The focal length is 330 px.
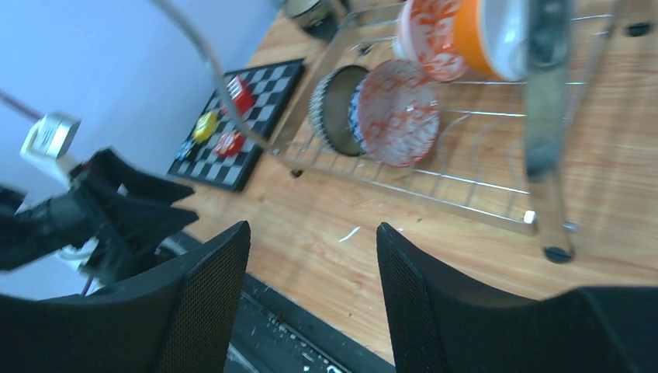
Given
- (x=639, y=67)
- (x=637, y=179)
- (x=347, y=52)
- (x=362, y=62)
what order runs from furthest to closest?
1. (x=347, y=52)
2. (x=362, y=62)
3. (x=639, y=67)
4. (x=637, y=179)

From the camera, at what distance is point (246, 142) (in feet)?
2.187

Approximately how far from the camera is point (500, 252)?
1.075ft

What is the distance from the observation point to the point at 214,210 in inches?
25.91

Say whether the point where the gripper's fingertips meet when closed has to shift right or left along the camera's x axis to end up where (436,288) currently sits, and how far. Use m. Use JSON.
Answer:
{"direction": "right", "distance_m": 0.031}

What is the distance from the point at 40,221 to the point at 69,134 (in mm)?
100

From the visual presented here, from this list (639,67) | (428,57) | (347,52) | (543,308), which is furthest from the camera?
(347,52)

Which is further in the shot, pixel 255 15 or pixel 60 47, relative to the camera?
pixel 255 15

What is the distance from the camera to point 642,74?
12.93 inches

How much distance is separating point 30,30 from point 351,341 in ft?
2.641

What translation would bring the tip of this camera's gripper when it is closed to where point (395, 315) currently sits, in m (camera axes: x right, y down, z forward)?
(0.028, 0.022, -0.044)

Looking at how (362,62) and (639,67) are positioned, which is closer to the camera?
(639,67)

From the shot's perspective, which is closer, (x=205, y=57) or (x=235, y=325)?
(x=205, y=57)

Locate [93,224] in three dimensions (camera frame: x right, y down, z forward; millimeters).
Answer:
(-247, 42, 352)

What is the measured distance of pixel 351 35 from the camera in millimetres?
662

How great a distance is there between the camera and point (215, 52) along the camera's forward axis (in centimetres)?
89.0

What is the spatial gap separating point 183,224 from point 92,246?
22.5 centimetres

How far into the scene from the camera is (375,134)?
39.9 cm

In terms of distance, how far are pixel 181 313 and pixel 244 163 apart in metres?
0.574

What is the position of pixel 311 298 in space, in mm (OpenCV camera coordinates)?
(-19, 147, 430)

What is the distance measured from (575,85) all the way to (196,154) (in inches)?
27.71

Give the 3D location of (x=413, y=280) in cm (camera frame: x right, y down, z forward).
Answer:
(2.2, 2.4, 8.4)

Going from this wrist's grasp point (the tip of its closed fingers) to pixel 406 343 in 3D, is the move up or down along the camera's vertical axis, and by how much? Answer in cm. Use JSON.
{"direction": "down", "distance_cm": 2.4}

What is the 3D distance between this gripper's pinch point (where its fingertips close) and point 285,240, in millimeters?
367

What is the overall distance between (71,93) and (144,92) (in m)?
0.142

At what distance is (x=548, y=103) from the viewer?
0.180 m

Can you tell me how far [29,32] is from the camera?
63.7 centimetres
